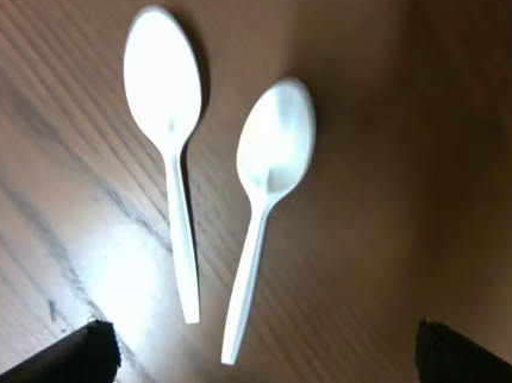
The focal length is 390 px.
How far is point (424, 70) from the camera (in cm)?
20.5
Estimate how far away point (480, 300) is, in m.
0.233
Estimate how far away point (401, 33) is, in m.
0.200
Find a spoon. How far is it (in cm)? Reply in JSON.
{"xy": [276, 142], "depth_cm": 20.4}
